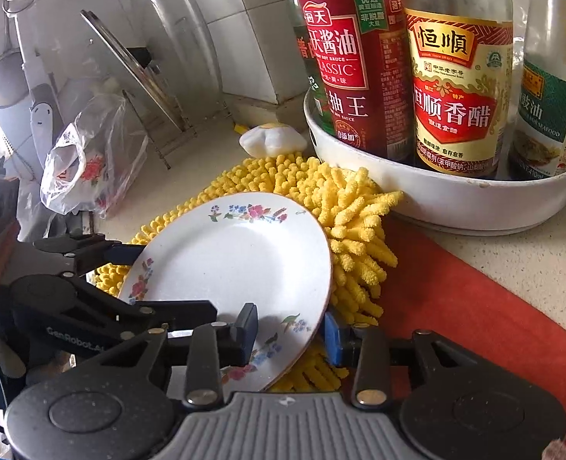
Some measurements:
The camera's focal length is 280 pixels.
yellow shaggy mat position in the image = (346, 216)
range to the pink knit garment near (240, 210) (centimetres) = No pink knit garment in this image.
